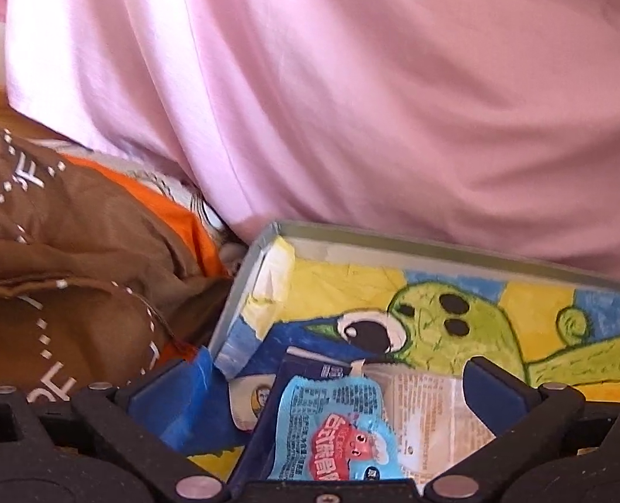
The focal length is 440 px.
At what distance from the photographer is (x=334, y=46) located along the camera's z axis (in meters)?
0.312

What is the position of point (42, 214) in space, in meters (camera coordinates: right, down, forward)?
(-0.170, -0.024, 0.240)

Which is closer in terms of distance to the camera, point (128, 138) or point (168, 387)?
point (168, 387)

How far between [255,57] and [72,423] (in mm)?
307

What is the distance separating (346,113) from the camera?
32.0cm

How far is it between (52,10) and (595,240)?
0.535 m

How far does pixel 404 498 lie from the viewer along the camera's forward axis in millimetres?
57

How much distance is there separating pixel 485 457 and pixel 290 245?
11.56 inches

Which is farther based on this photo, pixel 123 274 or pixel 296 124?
pixel 296 124

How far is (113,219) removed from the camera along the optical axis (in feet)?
0.843

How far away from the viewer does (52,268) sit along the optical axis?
0.199 meters

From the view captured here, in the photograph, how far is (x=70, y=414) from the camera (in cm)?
8.2

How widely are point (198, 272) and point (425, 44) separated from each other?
0.806 feet

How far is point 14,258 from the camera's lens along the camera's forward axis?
0.634ft

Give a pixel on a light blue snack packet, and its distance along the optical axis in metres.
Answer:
[335,431], 0.200 metres

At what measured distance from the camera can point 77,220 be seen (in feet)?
0.818

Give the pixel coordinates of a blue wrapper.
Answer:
[188,397]

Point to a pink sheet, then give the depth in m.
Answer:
[353, 58], 0.315 m

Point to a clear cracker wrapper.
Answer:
[434,408]

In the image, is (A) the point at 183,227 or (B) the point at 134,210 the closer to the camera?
(B) the point at 134,210

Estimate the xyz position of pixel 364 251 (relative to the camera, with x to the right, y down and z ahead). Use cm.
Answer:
(4.4, 0.0, 35.2)
